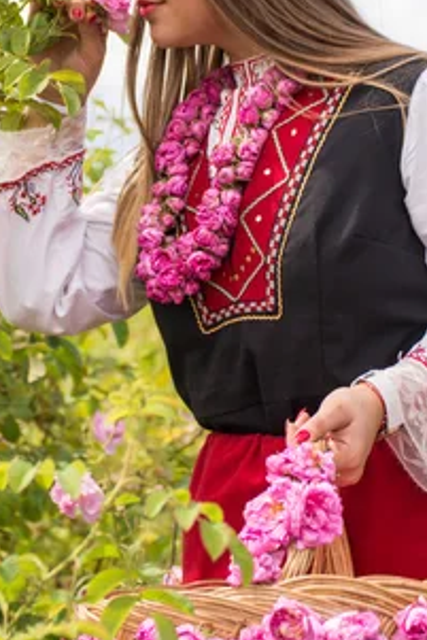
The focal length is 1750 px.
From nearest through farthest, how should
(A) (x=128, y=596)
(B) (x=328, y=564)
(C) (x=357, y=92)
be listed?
(A) (x=128, y=596), (B) (x=328, y=564), (C) (x=357, y=92)

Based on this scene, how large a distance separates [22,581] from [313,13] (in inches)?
42.5

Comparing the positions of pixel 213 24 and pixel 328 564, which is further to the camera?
pixel 213 24

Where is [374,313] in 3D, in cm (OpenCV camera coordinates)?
(20, -1, 218)

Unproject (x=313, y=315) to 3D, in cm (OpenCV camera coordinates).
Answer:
(12, -1, 218)

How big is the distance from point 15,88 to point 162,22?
0.75 feet

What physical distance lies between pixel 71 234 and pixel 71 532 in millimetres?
1543

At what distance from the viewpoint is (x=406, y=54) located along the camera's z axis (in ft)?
7.58

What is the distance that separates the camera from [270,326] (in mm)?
2201

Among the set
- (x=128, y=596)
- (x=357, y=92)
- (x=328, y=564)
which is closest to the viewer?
(x=128, y=596)

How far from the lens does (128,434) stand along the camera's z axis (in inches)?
146

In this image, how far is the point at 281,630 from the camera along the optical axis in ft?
5.57

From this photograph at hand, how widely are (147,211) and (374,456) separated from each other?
0.48 metres

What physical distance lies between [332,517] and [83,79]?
0.85 m

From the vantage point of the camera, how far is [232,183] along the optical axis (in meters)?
2.29

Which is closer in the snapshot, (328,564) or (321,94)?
(328,564)

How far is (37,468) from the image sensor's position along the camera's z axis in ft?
4.80

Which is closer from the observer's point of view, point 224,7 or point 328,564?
point 328,564

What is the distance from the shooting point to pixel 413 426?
82.5 inches

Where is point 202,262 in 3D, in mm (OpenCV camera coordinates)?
(-14, -74, 2246)

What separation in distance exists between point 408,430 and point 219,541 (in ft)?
2.31

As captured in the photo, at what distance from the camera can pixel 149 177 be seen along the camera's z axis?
97.7 inches

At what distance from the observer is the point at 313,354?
218cm
